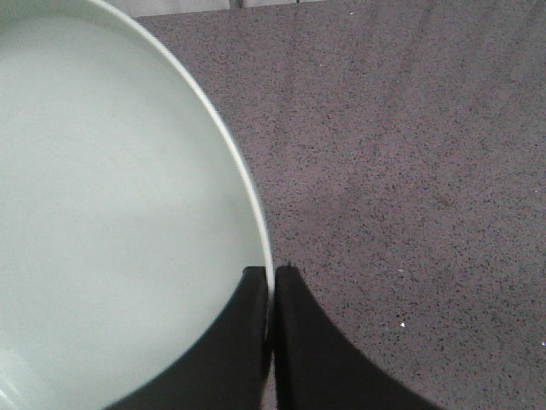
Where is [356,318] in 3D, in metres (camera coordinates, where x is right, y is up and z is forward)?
(0.072, -0.111, 0.374)

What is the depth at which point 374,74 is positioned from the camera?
57.2 cm

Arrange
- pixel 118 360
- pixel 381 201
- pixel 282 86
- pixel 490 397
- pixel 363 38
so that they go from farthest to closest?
1. pixel 363 38
2. pixel 282 86
3. pixel 381 201
4. pixel 490 397
5. pixel 118 360

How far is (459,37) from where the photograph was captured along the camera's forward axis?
63.3 centimetres

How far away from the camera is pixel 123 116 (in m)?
0.14

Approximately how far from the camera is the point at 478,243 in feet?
1.40

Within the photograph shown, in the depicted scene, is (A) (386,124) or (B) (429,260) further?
(A) (386,124)

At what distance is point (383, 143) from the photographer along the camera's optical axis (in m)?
0.50

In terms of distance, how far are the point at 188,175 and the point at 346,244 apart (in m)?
0.30

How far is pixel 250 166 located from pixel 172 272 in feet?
1.07

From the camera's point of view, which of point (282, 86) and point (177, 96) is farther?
point (282, 86)

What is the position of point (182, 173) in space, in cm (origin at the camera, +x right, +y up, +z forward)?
(-3.0, 0.6, 13.9)

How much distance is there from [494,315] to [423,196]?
0.13 meters

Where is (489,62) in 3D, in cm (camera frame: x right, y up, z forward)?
(30.2, 18.2, 60.2)

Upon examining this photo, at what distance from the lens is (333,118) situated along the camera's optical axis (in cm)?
51.9

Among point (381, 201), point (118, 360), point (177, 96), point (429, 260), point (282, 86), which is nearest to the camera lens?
point (177, 96)

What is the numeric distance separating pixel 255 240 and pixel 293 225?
29.3cm

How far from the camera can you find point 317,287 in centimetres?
38.9

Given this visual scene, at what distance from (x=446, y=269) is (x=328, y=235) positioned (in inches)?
4.52

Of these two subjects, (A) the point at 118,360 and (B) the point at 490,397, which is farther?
(B) the point at 490,397

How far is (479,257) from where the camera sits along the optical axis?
0.42 meters

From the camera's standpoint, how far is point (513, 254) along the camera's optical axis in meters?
0.42

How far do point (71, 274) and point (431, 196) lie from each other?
387 mm
